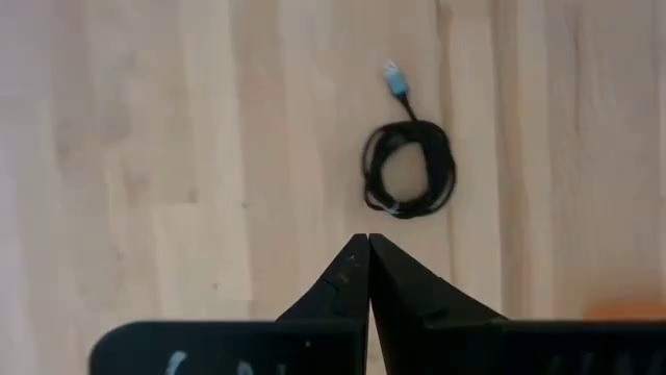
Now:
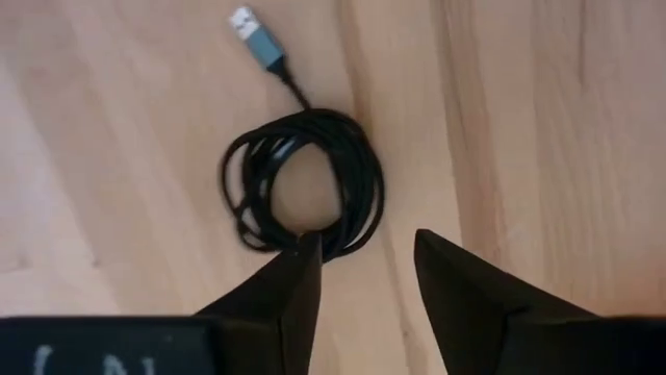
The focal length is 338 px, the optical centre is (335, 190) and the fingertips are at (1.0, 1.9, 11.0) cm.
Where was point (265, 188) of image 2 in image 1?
[383, 167]
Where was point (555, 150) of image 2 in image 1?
[560, 166]
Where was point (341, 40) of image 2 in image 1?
[440, 85]
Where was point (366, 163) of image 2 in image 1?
[446, 157]
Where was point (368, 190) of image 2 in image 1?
[444, 175]
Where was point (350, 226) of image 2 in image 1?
[433, 195]
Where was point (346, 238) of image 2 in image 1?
[429, 202]
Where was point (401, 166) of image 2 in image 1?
[467, 164]
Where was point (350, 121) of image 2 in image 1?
[439, 129]
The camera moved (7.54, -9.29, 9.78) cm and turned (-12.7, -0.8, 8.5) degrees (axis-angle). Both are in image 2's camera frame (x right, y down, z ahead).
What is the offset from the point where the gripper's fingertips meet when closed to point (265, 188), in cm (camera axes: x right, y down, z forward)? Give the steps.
In image 1: (383, 167)
Lens distortion: small
With the camera's turn undone = (383, 167) rotated by (12.7, 0.8, -8.5) degrees = (380, 82)
Disparity in x = 380 - 265 = 115 px
Pixels from centre = 380 - 335 = 45 px
Depth = (focal length * move right - pixels from centre * move ahead) / disparity = (338 * 7.54 - 45 * 9.78) / 115 = (2548.52 - 440.1) / 115 = 2108.42 / 115 = 18.3 cm
Right of the camera = (x - centre x) * depth / focal length = (265 - 335) * 18.3 / 338 = -3.8 cm
Down from the camera = (y - centre y) * depth / focal length = (188 - 190) * 18.3 / 338 = -0.1 cm
Offset = (right, down, depth) - fingertips = (-3.8, -0.1, 18.3) - (1.0, 1.9, 11.0) = (-4.8, -2.0, 7.3) cm
Between the fingers? no
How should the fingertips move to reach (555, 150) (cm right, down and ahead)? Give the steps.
In image 1: (560, 166)
Lens distortion: small
With the camera's turn undone = (560, 166) rotated by (12.7, 0.8, -8.5) degrees = (567, 52)
Disparity in y = 52 - 150 = -98 px
Pixels from centre = 52 - 190 = -138 px
Depth = (focal length * move down - pixels from centre * move ahead) / disparity = (338 * (-9.29) - (-138) * 9.78) / (-98) = (-3140.02 - (-1349.64)) / (-98) = -1790.38 / (-98) = 18.3 cm
Right of the camera = (x - centre x) * depth / focal length = (555 - 335) * 18.3 / 338 = 11.9 cm
Down from the camera = (y - centre y) * depth / focal length = (150 - 190) * 18.3 / 338 = -2.2 cm
Offset = (right, down, depth) - fingertips = (11.9, -2.2, 18.3) - (1.0, 1.9, 11.0) = (10.9, -4.1, 7.3) cm
Between the fingers? no
